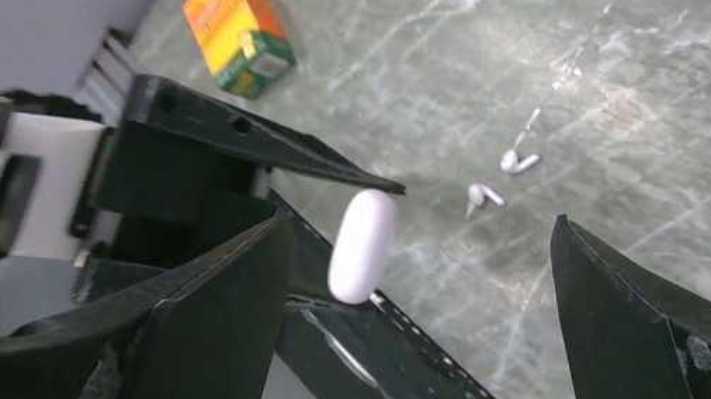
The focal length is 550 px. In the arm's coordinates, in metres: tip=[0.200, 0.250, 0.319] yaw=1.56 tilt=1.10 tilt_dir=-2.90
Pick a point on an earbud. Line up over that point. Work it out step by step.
Earbud: pixel (510, 165)
Going straight down, the gripper lands at: (611, 248)
Error right in the image: about -0.076 m
Error up in the image: about 0.068 m
Image right, in the arm's axes = (cos(yaw), sin(yaw)) = (cos(1.56), sin(1.56)) = (0.011, 1.000)
Image up, in the arm's axes = (-sin(yaw), cos(yaw)) = (-1.000, 0.011)
Move = error right * image right + error up * image up = -0.076 * (0.011, 1.000) + 0.068 * (-1.000, 0.011) = (-0.069, -0.075) m
New position = tip + move = (0.200, 0.250) + (-0.069, -0.075) = (0.131, 0.175) m
Length of the move = sqrt((-0.069)^2 + (-0.075)^2) = 0.102 m
Already lined up (within 0.02 m)? 0.102 >= 0.02, so no
